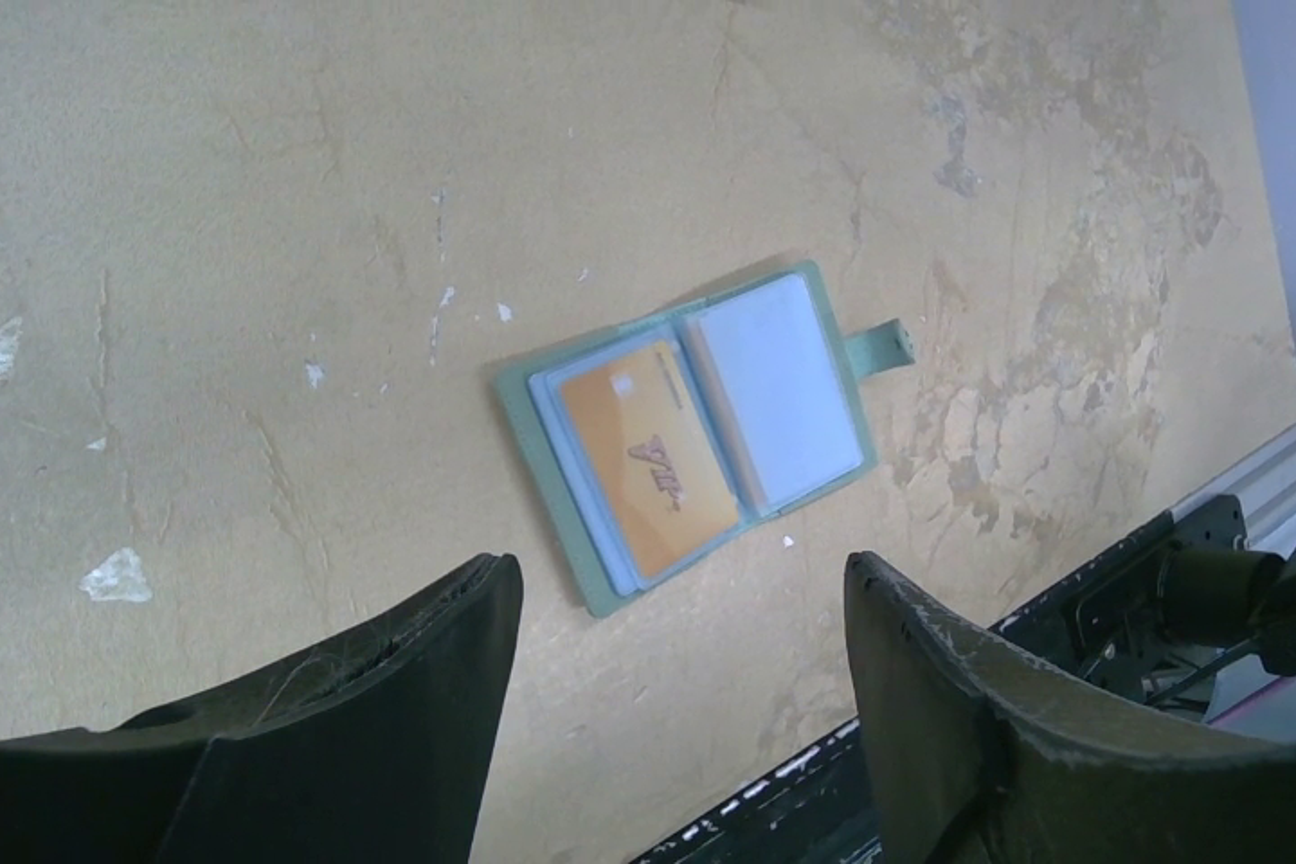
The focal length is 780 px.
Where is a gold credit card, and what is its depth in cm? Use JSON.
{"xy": [643, 432], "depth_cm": 31.4}
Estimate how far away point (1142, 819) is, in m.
0.048
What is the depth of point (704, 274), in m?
0.345
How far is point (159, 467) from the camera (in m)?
0.242
